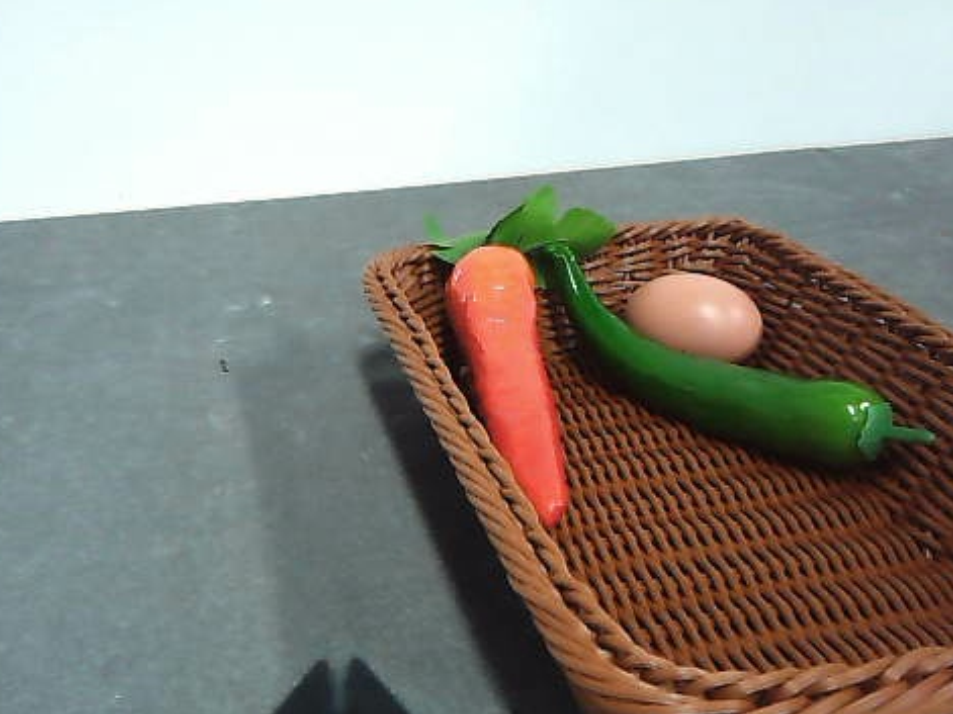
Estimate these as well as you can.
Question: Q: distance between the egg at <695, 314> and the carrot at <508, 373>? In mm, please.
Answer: roughly 102 millimetres

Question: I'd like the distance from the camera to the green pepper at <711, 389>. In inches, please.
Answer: roughly 14.5 inches

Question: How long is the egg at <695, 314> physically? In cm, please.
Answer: roughly 5.9 centimetres

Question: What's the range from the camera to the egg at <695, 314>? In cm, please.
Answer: roughly 40.3 centimetres

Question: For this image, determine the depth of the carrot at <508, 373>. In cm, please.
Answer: roughly 36.2 centimetres

